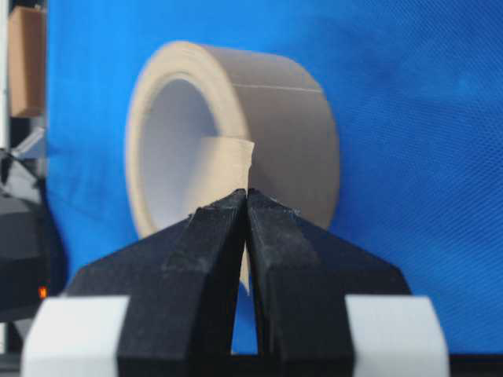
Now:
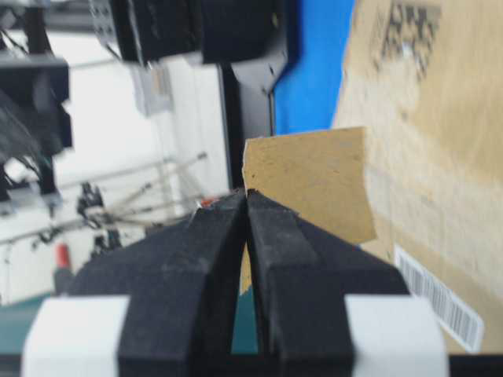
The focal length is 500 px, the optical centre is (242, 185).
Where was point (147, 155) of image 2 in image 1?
out of view
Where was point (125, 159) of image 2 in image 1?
out of view
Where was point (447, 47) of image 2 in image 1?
out of view
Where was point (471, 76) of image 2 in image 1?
out of view
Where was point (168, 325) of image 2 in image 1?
on the gripper
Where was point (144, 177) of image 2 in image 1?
out of view
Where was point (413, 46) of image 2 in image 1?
out of view
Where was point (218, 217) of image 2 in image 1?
on the gripper
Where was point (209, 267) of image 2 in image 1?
on the gripper
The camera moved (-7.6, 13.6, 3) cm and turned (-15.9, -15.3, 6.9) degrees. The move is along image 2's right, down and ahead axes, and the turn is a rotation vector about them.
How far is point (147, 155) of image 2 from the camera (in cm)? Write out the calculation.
Same point in image 1: out of view, so can't triangulate
Depth by eye ≈ 409.2 cm
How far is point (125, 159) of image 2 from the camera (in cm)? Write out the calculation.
Same point in image 1: out of view, so can't triangulate
Depth by eye ≈ 403.8 cm
